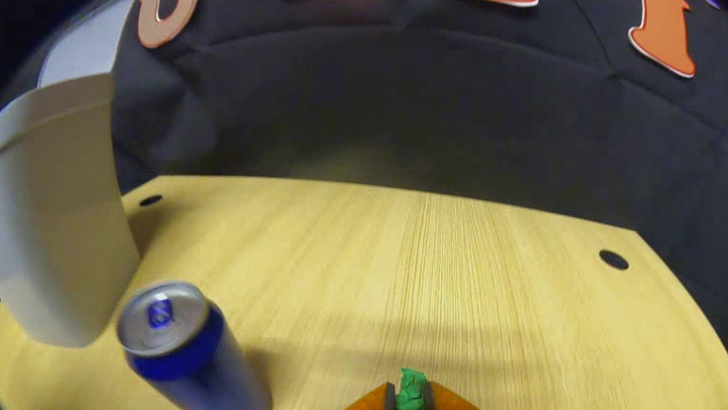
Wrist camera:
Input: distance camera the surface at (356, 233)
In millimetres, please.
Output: The z-distance from the camera to the surface at (356, 233) is 387 millimetres.
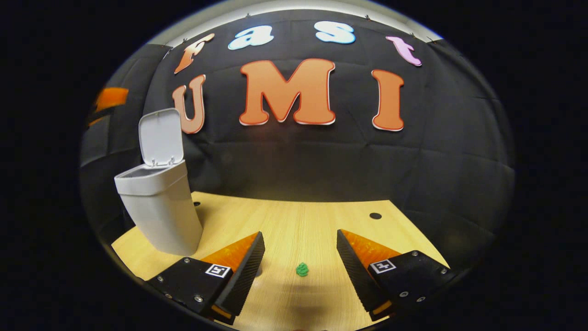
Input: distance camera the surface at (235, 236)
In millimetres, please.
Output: The z-distance from the camera to the surface at (235, 236) is 407 millimetres.
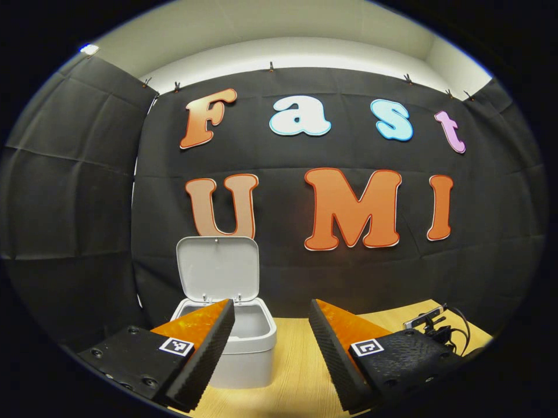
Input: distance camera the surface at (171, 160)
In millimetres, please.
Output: The z-distance from the camera to the surface at (171, 160) is 799 millimetres.
